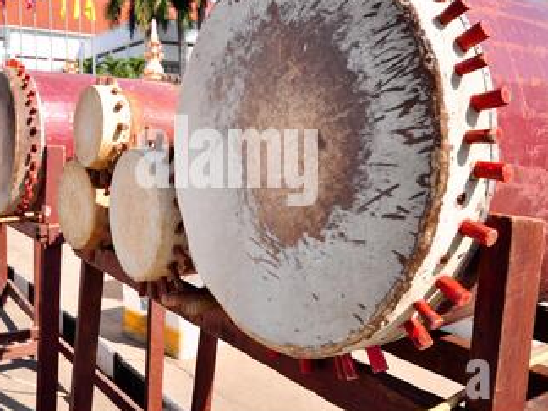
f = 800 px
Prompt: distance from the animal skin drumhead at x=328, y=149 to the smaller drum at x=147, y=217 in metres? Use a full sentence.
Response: The distance from the animal skin drumhead at x=328, y=149 to the smaller drum at x=147, y=217 is 0.72 metres.

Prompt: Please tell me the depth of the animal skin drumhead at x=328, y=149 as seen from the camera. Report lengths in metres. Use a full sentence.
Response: The animal skin drumhead at x=328, y=149 has a depth from the camera of 1.68 metres.

